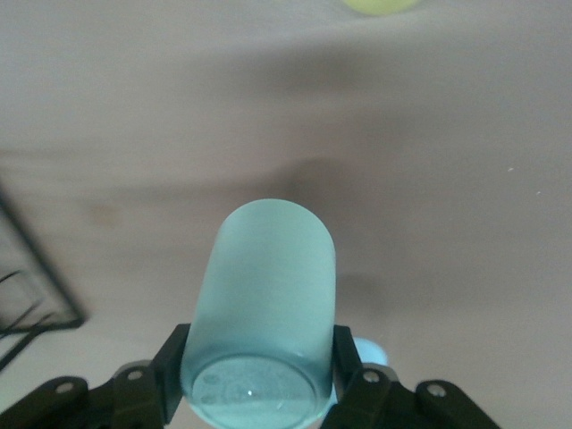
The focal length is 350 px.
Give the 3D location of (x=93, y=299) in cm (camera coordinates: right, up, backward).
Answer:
(-21.5, -9.3, -37.9)

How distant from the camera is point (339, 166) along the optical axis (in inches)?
10.82

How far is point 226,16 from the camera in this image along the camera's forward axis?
23.1 centimetres

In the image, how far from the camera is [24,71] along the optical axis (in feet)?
0.86

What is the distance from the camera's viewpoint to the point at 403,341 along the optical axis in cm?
36.2

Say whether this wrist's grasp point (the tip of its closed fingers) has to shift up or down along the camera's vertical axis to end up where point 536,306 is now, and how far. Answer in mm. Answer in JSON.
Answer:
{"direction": "down", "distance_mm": 25}

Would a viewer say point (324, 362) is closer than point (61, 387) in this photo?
No

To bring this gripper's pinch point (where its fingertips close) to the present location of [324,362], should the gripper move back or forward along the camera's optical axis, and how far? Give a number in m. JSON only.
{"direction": "back", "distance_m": 0.036}

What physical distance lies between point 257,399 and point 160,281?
25.8 centimetres

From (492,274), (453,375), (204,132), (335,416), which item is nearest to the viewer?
(335,416)

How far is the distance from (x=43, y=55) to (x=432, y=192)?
12.44 inches

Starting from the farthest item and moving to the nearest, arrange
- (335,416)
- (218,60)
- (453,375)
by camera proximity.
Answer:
(453,375), (218,60), (335,416)

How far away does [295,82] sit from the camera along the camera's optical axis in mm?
247

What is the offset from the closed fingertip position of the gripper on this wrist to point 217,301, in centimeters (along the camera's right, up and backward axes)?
(-1.7, 2.5, 2.6)

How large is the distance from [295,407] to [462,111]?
0.22 meters

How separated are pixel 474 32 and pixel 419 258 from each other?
0.590 ft

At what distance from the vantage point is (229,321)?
12.6 centimetres

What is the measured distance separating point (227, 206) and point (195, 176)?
38 millimetres

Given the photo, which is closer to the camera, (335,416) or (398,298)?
(335,416)

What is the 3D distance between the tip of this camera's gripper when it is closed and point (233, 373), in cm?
4.3

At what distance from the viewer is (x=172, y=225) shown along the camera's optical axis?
0.32 m

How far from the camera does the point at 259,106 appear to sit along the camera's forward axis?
0.26 m

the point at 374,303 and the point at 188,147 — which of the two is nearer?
the point at 188,147

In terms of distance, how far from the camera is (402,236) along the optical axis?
0.30 m

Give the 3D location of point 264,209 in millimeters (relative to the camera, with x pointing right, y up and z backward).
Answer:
(-13, 3, -183)

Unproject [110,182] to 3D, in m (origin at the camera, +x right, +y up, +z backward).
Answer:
(-0.157, 0.029, -0.304)

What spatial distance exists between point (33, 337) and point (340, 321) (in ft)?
1.19
